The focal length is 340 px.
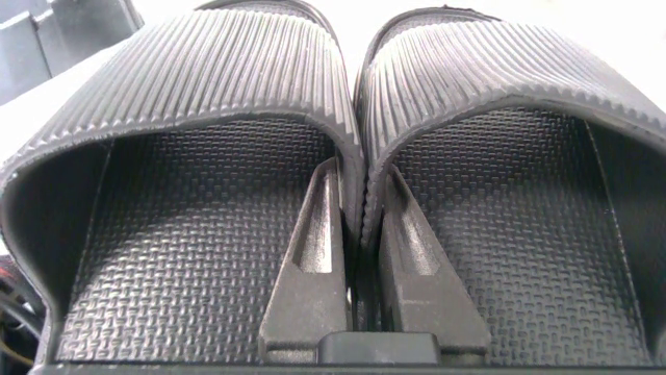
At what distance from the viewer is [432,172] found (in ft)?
0.378

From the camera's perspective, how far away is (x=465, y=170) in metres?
0.118

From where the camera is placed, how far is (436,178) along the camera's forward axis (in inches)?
4.54

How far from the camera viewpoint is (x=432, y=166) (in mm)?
114

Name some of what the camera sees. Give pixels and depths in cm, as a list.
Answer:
- ribbed black slippers (209, 156): 11.3 cm

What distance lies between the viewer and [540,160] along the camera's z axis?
4.74 inches

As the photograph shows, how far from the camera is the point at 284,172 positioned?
119 mm
